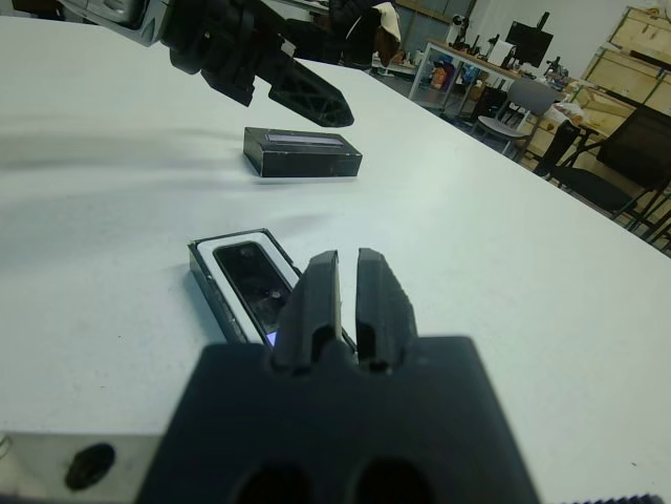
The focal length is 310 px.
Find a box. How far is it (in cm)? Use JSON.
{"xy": [278, 152], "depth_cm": 29.1}
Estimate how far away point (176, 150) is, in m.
0.294
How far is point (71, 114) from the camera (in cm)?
29.3
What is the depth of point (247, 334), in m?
0.147
